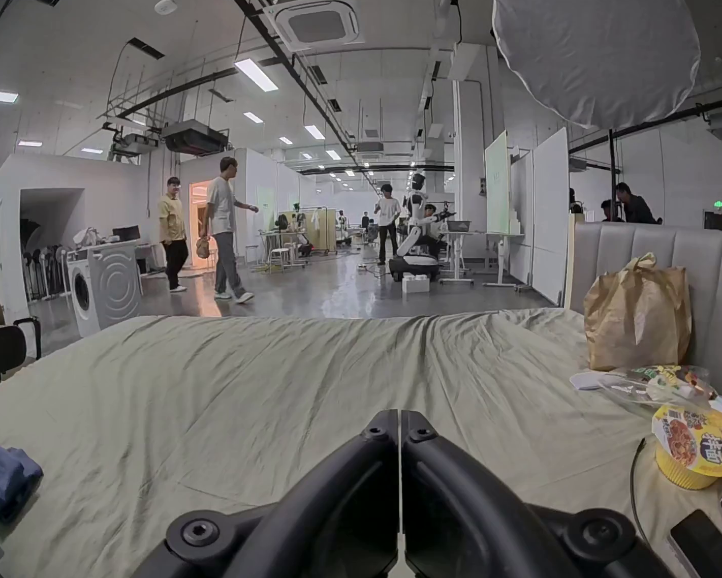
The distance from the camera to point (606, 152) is 548.0cm.
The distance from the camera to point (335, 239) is 703.5cm.
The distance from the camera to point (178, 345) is 79.7cm.
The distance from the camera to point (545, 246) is 262.3cm.
